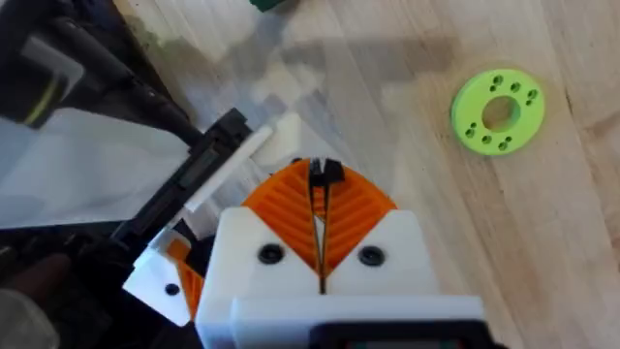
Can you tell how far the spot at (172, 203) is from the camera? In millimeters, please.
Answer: 206
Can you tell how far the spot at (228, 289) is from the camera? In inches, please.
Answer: 5.0
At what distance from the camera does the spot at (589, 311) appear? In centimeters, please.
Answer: 44.8
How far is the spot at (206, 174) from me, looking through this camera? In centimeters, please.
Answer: 20.0
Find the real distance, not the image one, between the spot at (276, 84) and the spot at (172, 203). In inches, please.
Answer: 8.2
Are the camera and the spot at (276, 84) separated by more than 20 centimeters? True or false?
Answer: True
